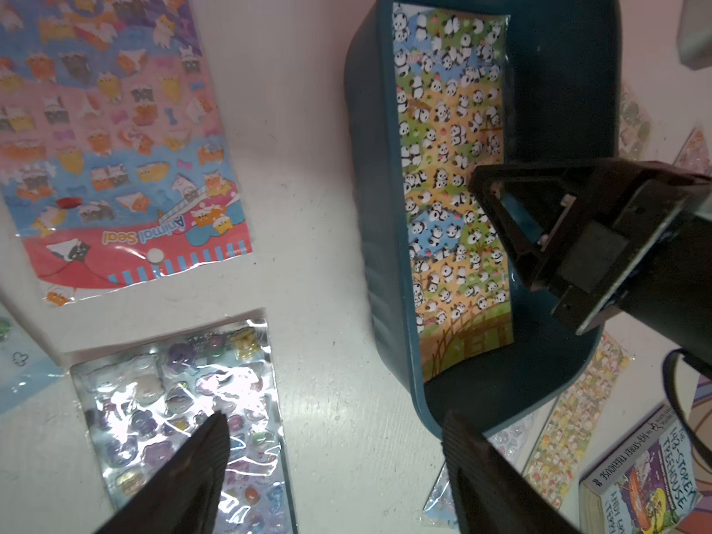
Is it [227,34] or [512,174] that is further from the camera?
[512,174]

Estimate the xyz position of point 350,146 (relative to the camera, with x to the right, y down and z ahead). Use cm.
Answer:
(-0.4, -7.1, 18.5)

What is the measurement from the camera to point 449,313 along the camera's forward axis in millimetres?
234

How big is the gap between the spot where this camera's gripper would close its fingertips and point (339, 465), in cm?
15.0

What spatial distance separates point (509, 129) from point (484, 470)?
234 mm

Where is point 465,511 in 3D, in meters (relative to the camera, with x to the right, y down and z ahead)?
(0.030, 0.063, 0.085)

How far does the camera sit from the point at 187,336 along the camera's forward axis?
158mm

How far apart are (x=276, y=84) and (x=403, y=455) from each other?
0.264 meters

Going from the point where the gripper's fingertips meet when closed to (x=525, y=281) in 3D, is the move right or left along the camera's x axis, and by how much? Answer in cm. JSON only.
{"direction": "right", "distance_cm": 10.5}

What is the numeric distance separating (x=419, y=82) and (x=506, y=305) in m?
0.173

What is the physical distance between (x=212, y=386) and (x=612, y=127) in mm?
284

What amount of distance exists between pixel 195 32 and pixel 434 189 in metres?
0.161

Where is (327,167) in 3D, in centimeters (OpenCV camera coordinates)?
(-1.8, -5.7, 18.1)

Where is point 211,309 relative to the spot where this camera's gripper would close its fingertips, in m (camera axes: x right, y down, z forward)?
(-0.075, -0.027, 0.067)

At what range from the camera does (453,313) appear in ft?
0.767

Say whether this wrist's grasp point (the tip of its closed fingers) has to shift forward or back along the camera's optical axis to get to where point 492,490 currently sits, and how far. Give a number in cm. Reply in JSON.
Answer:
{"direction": "back", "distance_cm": 2.5}

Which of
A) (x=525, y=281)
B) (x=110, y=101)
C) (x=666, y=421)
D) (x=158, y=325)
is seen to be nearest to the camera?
(x=110, y=101)

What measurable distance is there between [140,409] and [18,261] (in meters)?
0.088

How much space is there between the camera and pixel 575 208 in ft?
0.514

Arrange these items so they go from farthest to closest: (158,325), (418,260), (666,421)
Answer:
1. (666,421)
2. (418,260)
3. (158,325)

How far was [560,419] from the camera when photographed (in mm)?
342

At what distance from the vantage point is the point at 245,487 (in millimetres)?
187

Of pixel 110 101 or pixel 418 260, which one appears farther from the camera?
pixel 418 260

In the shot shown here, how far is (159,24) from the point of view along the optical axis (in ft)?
0.431

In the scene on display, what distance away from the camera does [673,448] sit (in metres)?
0.436

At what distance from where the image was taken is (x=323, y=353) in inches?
7.84

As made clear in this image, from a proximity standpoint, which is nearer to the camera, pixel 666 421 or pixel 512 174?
pixel 512 174
